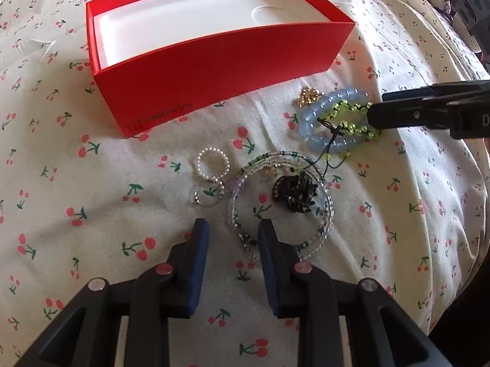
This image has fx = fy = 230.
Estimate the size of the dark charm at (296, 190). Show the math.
True span ≈ 2.4 cm
Endpoints: (286, 207), (307, 174)
Span in the image = √((307 − 286)² + (207 − 174)²) = 39 px
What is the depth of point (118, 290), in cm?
6.4
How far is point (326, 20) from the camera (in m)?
0.145
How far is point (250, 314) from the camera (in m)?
0.102
